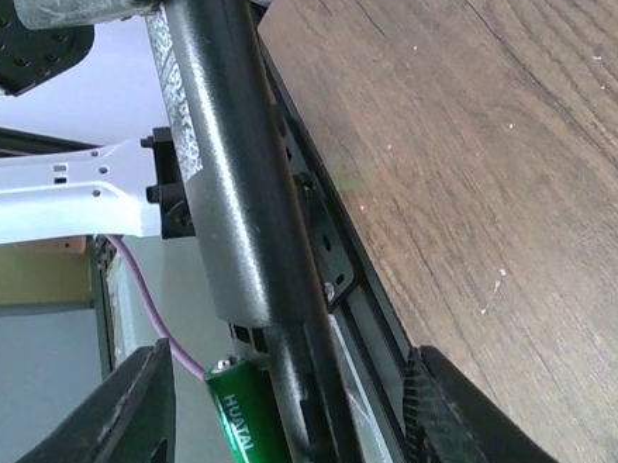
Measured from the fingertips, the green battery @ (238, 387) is 14mm away.
